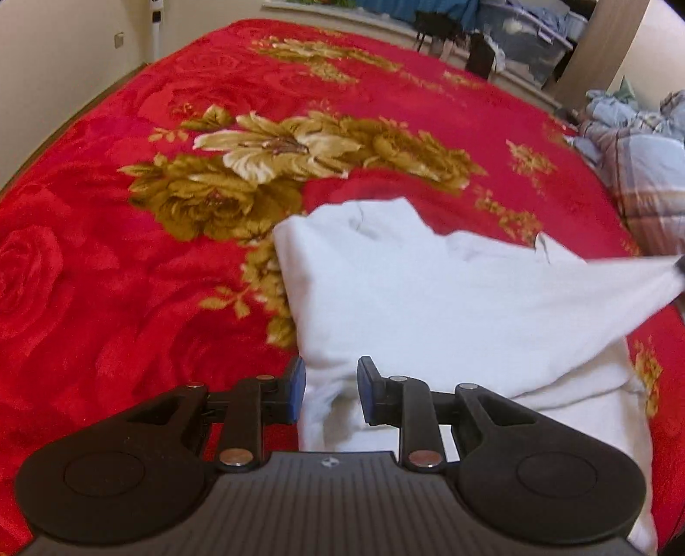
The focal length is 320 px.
The red blanket at [104, 257] appears at a camera distance of 8.6 inches.
Pixel [399, 40] appears at a camera distance of 58.3 inches.
Pixel [172, 351] appears at a camera distance of 7.7 inches.
Pixel [427, 198] appears at a camera distance of 15.3 inches.
Pixel [554, 258] appears at a camera distance of 15.0 inches.
Pixel [340, 336] appears at a camera distance of 7.7 inches.
